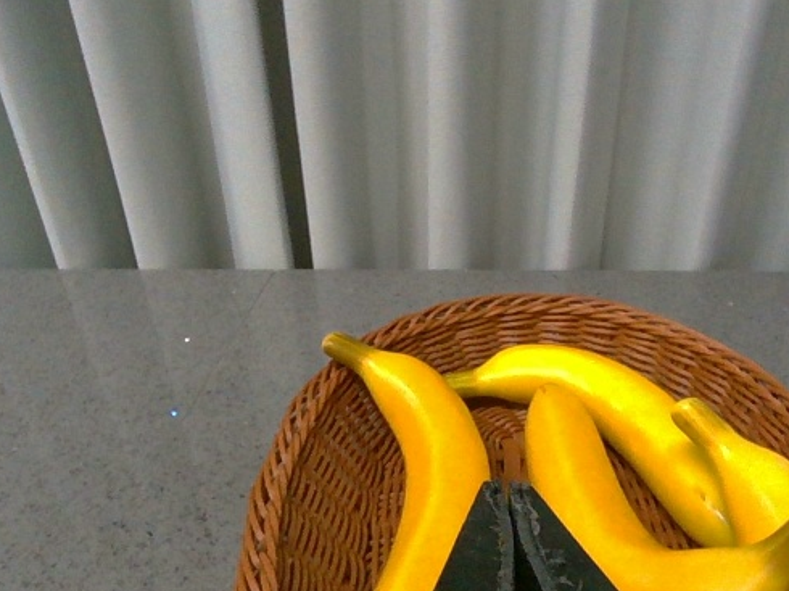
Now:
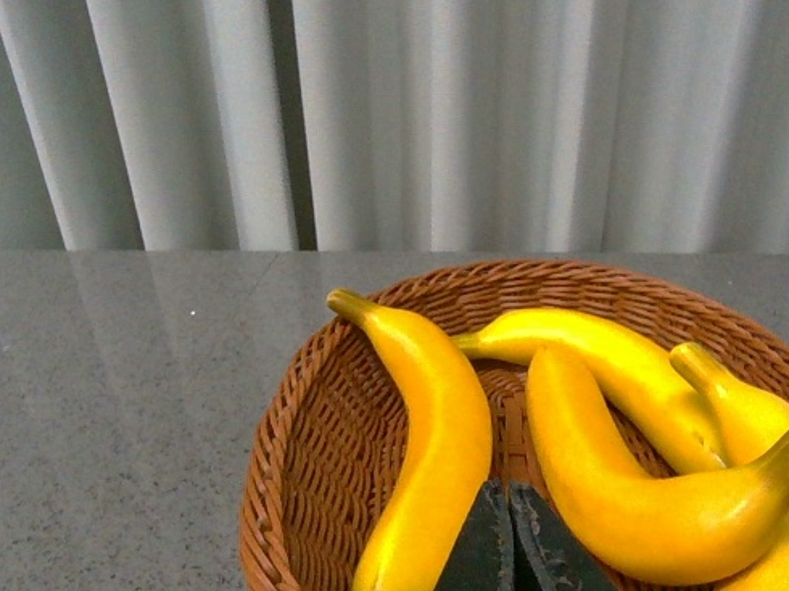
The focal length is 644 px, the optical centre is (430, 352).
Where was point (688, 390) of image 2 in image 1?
[689, 443]
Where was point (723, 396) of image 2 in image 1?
[727, 457]
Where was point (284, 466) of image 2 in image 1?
[279, 533]
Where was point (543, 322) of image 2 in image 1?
[542, 360]
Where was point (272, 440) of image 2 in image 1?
[267, 504]
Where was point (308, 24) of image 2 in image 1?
[301, 43]
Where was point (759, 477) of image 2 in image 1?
[764, 562]
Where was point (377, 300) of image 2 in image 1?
[373, 341]
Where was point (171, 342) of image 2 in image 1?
[165, 373]
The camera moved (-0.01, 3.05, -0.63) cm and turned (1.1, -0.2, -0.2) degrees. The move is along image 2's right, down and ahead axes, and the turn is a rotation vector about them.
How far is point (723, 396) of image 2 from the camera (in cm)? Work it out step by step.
Match in image 1: (727, 457)
Lens distortion: small
Without the rotation = (727, 457) rotated by (-1.1, 0.2, 0.2) degrees = (730, 471)
Disparity in y = 471 - 396 = 75 px
Pixels from centre = 471 - 352 = 119 px
Depth = (focal length · move down - pixels from centre · move ahead) / disparity = (644 · 3.05 - 119 · (-0.63)) / 75 = (1964.2 - (-74.97)) / 75 = 2039.17 / 75 = 27.2 cm
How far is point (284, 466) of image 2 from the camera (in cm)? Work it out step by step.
Match in image 1: (279, 533)
Lens distortion: small
Without the rotation = (279, 533) rotated by (-1.1, 0.2, 0.2) degrees = (280, 546)
Disparity in y = 546 - 466 = 80 px
Pixels from centre = 546 - 352 = 194 px
Depth = (focal length · move down - pixels from centre · move ahead) / disparity = (644 · 3.05 - 194 · (-0.63)) / 80 = (1964.2 - (-122.22)) / 80 = 2086.42 / 80 = 26.1 cm
